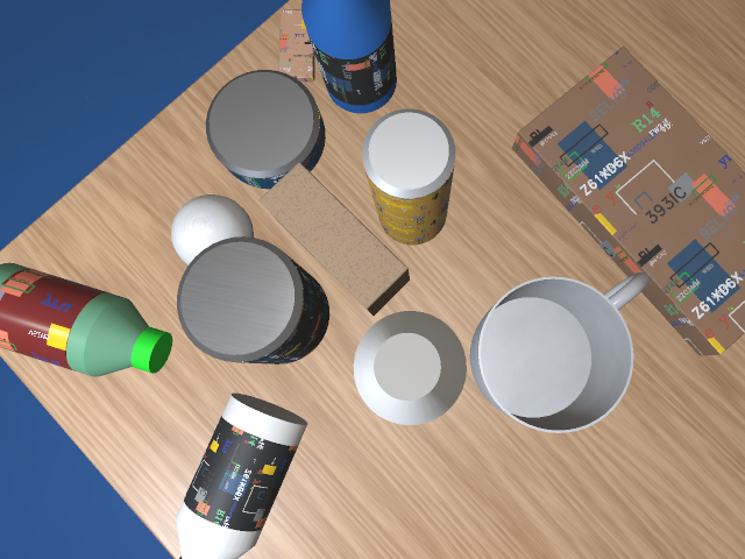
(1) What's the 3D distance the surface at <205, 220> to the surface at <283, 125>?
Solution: approx. 4 inches
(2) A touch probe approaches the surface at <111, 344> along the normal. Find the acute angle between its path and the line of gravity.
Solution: approx. 34°
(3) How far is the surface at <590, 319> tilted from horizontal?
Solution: approx. 89°
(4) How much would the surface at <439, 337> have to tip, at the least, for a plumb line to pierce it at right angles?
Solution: approx. 65°
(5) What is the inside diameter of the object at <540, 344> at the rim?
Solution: approx. 4 inches
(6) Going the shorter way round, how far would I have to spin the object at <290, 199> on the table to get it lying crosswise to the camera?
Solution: approx. 45°
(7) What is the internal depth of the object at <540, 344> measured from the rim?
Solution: approx. 3 inches
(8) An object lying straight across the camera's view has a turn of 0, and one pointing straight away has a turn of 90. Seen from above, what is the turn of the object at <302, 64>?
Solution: approx. 90°
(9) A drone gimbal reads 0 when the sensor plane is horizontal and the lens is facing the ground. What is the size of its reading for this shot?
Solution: approx. 10°
